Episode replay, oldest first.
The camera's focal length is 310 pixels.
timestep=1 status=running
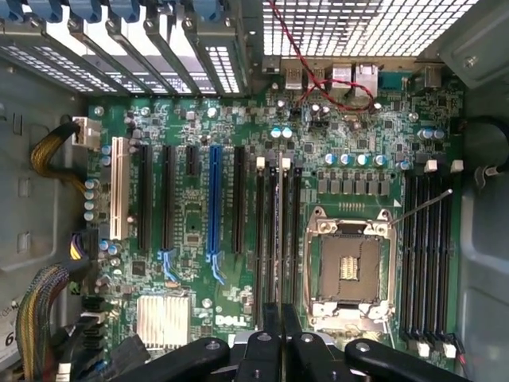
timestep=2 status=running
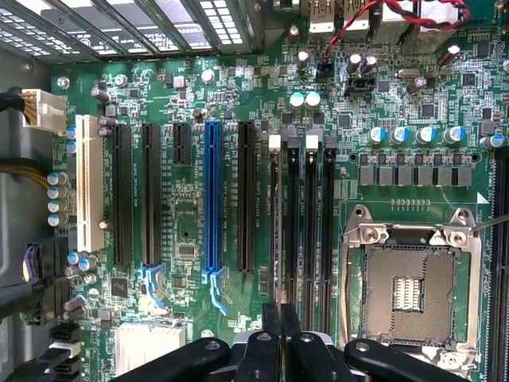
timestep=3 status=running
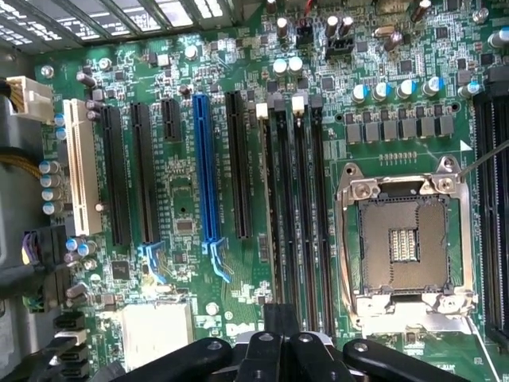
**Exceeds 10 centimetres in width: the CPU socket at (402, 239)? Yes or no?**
no

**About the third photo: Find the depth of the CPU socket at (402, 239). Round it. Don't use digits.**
nineteen centimetres

